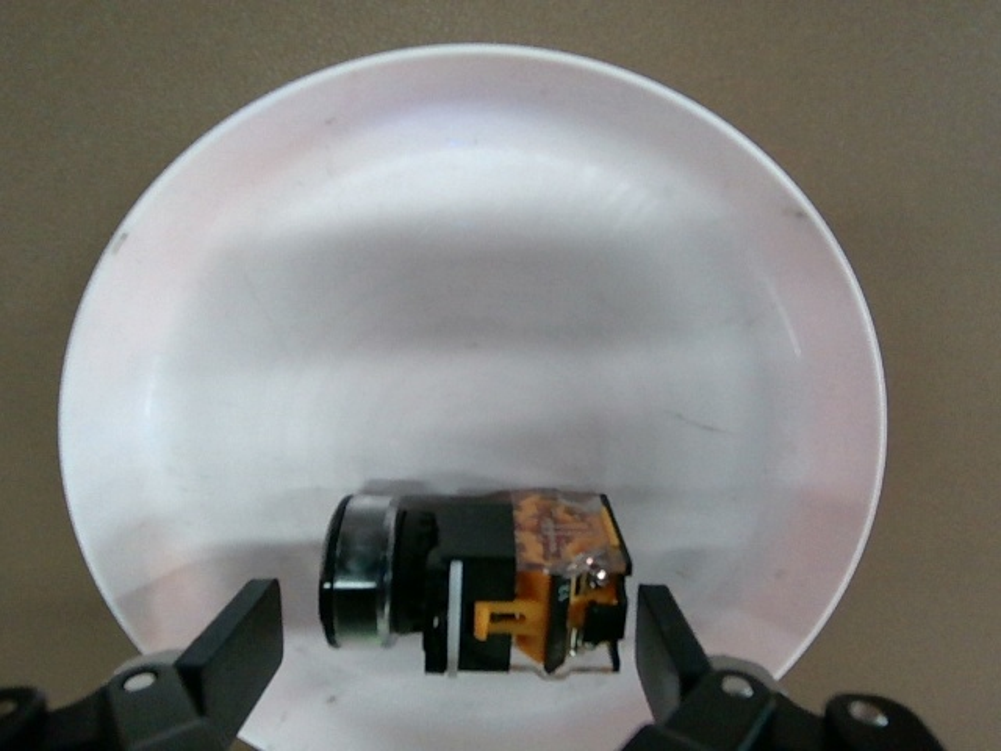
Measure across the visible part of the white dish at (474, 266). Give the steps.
Physical size ≈ 17.7 cm
Opposite edges: (61, 398), (882, 398)
Size in the image = 882 − 61 = 821 px
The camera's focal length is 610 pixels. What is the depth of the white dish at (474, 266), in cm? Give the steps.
Distance from the camera = focal length × physical size ÷ size in the image = 610 × 17.7 ÷ 821 = 13.2 cm
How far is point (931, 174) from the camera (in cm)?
14.1
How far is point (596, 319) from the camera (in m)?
0.144
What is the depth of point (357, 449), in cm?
15.2
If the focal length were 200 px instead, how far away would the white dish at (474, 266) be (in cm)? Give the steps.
Distance from the camera = focal length × physical size ÷ size in the image = 200 × 17.7 ÷ 821 = 4.3 cm
